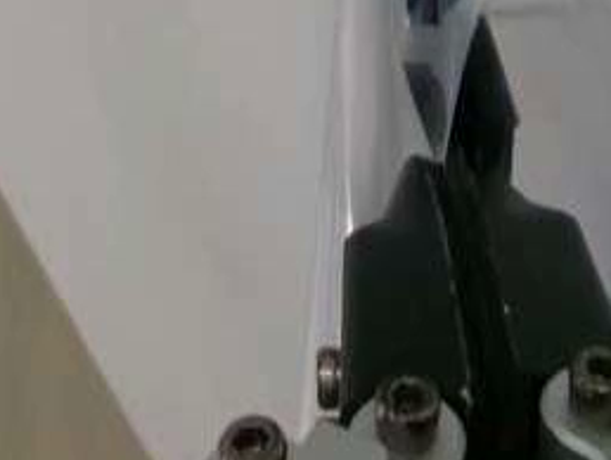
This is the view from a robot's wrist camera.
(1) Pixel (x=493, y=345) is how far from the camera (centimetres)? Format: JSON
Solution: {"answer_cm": 10.0}
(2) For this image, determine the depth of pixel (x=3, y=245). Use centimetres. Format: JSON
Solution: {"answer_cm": 190.3}
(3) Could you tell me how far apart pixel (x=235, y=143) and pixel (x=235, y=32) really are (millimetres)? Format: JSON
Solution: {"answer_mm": 52}
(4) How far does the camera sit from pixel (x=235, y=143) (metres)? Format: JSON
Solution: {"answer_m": 0.352}
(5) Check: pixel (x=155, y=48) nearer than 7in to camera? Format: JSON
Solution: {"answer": false}
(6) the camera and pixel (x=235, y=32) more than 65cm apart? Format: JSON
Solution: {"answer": false}
